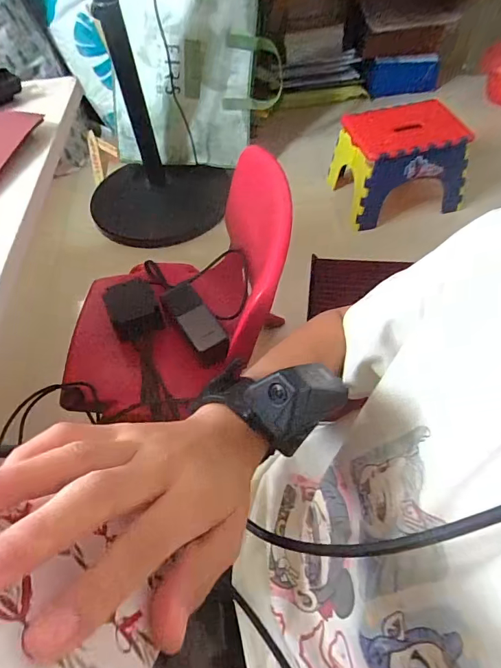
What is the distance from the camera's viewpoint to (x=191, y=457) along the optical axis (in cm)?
19.1

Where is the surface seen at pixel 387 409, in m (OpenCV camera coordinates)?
(0.087, 0.048, 0.266)

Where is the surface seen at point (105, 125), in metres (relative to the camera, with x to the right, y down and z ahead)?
(-0.492, -0.706, 1.412)

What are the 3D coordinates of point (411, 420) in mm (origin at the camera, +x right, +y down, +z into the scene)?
(96, 52, 249)

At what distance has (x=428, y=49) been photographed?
1.437 metres

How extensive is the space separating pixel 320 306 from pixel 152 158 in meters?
0.763

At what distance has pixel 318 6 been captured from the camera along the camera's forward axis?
1.199m

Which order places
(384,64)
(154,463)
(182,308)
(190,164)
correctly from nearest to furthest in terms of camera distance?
(154,463), (182,308), (190,164), (384,64)

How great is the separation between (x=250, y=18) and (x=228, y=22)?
79 millimetres

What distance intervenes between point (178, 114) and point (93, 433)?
47.18 inches

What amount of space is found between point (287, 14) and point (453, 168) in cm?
64.1

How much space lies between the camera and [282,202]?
0.481 m

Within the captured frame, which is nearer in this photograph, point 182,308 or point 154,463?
point 154,463

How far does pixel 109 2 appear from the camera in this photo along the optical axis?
34.76 inches

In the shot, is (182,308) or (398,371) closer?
(398,371)

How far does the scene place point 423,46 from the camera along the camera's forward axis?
1418 mm

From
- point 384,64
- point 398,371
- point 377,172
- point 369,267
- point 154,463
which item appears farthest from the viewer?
point 384,64

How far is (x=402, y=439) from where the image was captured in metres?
0.256

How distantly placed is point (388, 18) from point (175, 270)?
114.6cm

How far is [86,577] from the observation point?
0.127 metres

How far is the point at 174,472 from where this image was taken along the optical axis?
0.175 metres

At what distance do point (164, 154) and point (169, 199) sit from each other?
0.130 meters

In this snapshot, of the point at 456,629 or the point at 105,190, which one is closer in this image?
the point at 456,629
